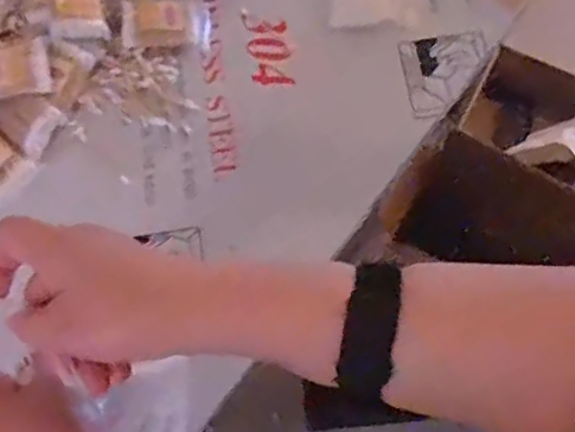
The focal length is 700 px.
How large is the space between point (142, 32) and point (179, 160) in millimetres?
135

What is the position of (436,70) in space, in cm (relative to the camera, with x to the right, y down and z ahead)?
(15.2, -14.5, 73.9)

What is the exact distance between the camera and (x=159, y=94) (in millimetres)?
725

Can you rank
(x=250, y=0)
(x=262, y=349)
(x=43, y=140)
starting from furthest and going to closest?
(x=250, y=0) → (x=43, y=140) → (x=262, y=349)

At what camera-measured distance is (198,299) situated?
0.355 meters

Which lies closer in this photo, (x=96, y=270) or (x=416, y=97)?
(x=96, y=270)

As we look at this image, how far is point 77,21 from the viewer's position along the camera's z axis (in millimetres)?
684

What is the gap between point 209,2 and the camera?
0.764 m

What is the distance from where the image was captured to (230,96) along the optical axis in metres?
0.738

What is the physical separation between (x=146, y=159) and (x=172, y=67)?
0.101 meters

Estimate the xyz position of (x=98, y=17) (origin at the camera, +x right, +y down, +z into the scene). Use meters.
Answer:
(-0.180, -0.186, 0.703)

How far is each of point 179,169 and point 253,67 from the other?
0.442ft

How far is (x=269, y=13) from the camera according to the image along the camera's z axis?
77.4cm

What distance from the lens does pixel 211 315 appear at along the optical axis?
1.165 ft

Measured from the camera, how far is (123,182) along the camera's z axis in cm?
68.9

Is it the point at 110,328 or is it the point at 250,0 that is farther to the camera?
the point at 250,0

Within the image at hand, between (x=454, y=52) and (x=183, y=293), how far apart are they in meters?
0.481

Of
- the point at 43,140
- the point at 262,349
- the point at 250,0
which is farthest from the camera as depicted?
the point at 250,0

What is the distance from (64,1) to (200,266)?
17.08 inches

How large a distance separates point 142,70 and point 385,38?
0.245 m

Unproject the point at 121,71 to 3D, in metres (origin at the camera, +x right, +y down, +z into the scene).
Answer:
(-0.166, -0.141, 0.728)

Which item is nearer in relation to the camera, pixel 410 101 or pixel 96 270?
pixel 96 270

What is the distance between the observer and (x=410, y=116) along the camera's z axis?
0.719m
